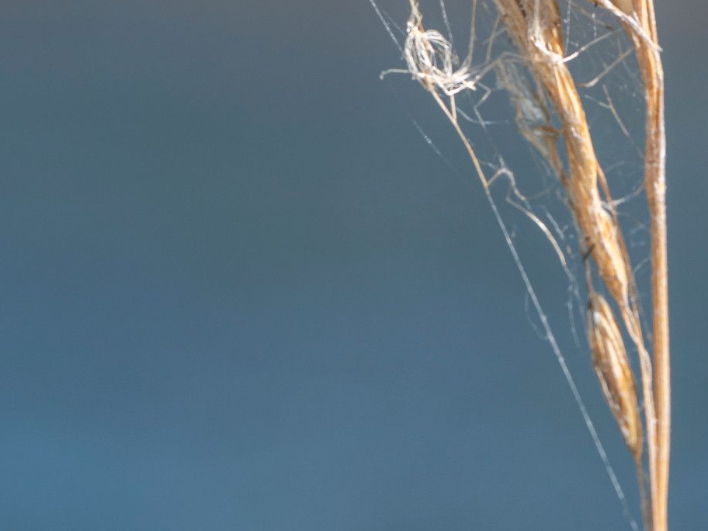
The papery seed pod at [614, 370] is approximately 0.2 centimetres in width.
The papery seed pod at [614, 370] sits 10.0 centimetres from the camera.
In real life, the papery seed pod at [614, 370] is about 1.1 centimetres long.
